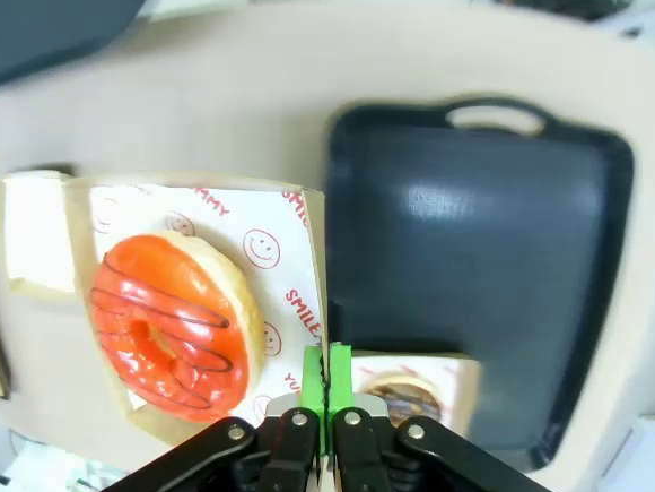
> Based on this photo, what's the distance between the surface at (488, 325) and the red donut near (168, 327)?
A) 26 inches
B) 18 inches
C) 13 inches
C) 13 inches
> From where this photo was taken, how far away is the red donut near (168, 327)?
A) 2 inches
B) 6 inches
C) 3 inches
D) 11 inches
B) 6 inches
> What is the depth value of the surface at (403, 396)?
A) 15 inches
B) 31 inches
C) 7 inches
A) 15 inches
> Estimate the camera's range to the surface at (507, 433).
A) 5 inches
B) 9 inches
C) 16 inches
C) 16 inches
> Estimate the distance from the camera to the surface at (405, 155).
A) 13 inches
B) 6 inches
C) 29 inches
A) 13 inches
